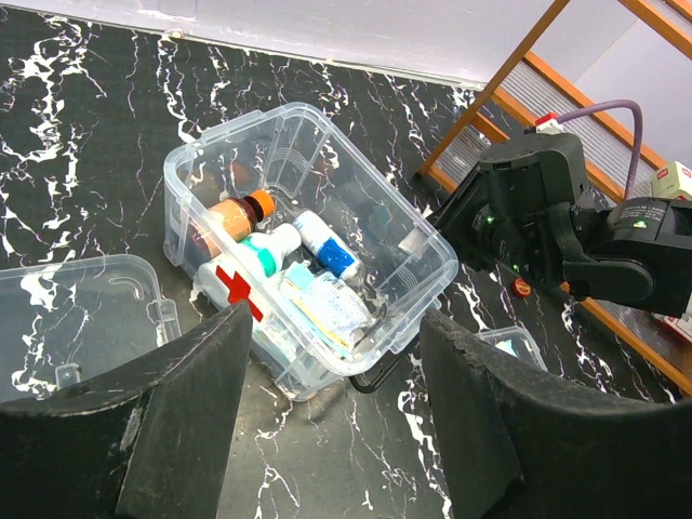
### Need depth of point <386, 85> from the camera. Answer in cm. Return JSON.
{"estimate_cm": 66.7}

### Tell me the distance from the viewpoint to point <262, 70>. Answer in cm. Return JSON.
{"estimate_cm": 57.6}

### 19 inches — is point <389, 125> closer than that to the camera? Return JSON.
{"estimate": false}

